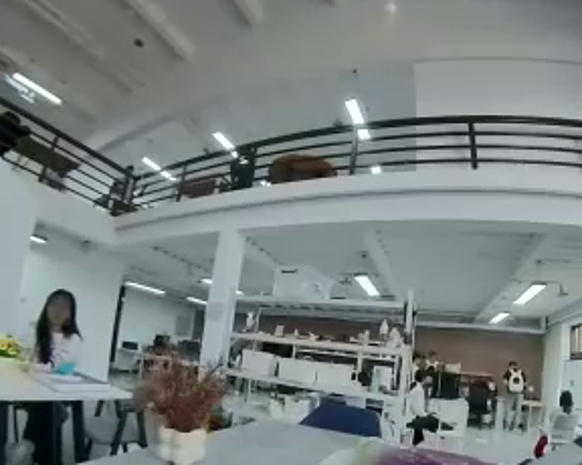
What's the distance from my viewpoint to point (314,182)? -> about 135 inches
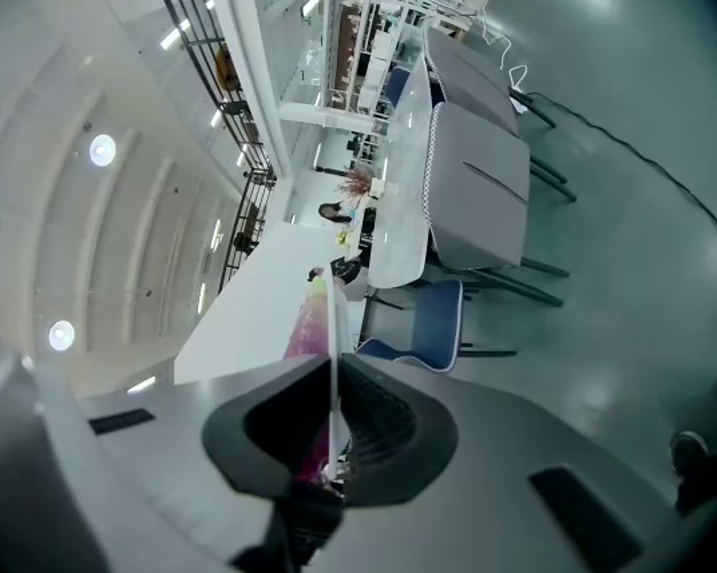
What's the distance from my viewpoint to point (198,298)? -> about 278 inches
